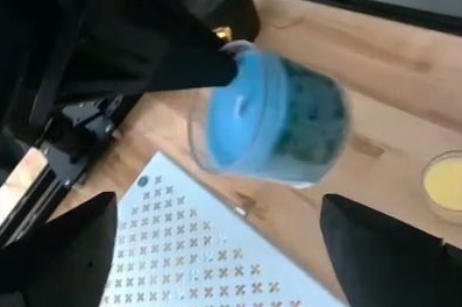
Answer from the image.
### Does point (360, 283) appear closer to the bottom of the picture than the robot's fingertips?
Yes.

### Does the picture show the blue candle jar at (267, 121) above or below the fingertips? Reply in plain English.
The blue candle jar at (267, 121) appears above the fingertips in the picture.

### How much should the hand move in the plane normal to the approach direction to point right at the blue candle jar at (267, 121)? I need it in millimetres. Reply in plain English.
Aligning the claw with the blue candle jar at (267, 121) in the gripper's frame takes 16 mm to the right and 21 mm up.

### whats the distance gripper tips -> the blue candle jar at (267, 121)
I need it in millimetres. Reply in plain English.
The distance separating the blue candle jar at (267, 121) from the fingertips is 39 mm.

